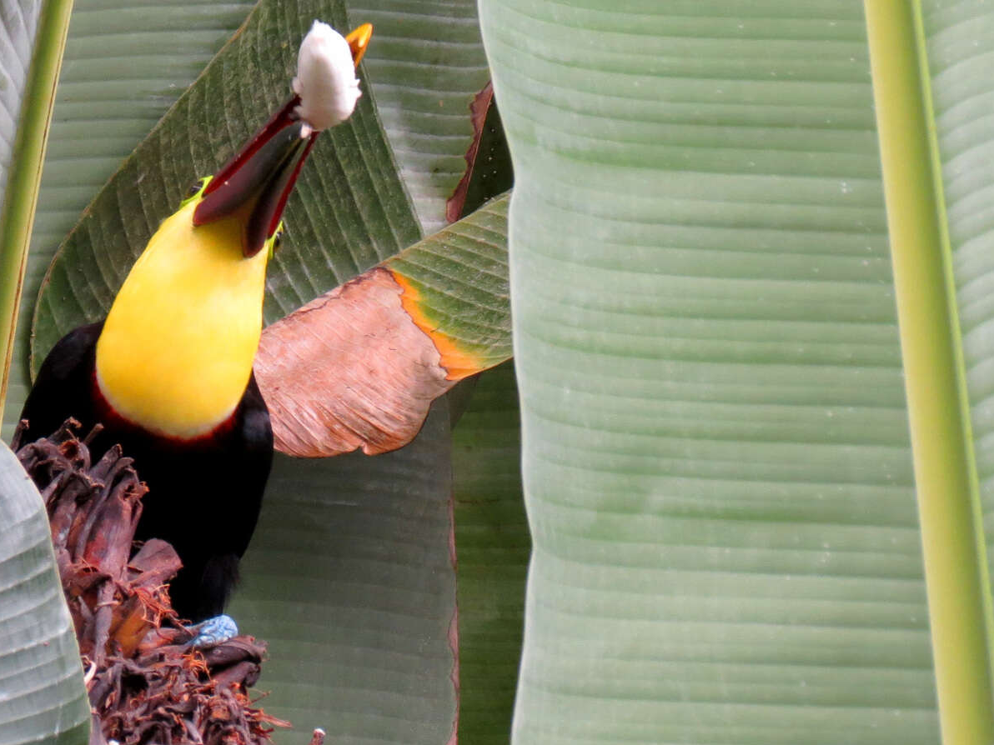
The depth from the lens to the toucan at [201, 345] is 1.20 meters.
